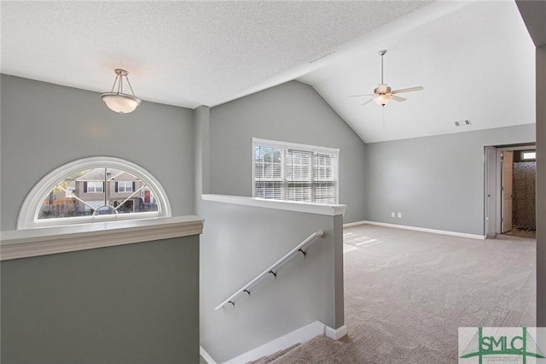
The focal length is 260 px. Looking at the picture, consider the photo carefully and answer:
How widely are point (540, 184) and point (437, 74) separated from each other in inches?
168

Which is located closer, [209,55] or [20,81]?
[209,55]

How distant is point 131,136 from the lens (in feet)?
13.1

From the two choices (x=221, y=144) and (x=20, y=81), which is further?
(x=221, y=144)

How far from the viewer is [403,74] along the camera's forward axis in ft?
17.2

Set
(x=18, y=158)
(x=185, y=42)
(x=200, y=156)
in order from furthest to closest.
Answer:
(x=200, y=156), (x=18, y=158), (x=185, y=42)

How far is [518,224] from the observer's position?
7426 mm

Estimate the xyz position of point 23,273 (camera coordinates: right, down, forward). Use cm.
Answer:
(-111, 41, 117)

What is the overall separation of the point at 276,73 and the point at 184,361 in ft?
9.59

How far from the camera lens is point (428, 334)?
7.67ft

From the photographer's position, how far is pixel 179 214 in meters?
4.46

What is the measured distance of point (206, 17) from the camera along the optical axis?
204 centimetres

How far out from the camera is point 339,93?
6496mm

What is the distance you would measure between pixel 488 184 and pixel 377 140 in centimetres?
282

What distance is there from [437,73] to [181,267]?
564 centimetres

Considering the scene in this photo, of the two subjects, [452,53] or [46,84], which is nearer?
[46,84]

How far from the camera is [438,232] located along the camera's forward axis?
6500 mm

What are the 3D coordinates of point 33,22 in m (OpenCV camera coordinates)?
(-1.91, -1.27, 2.09)

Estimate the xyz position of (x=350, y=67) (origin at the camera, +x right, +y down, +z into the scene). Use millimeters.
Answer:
(1625, -2415, 5504)

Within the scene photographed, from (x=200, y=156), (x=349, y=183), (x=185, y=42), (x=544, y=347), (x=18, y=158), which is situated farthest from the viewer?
(x=349, y=183)

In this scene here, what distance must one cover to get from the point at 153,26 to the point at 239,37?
0.70 metres

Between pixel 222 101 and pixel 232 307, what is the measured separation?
3139 mm

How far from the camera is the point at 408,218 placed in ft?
23.3
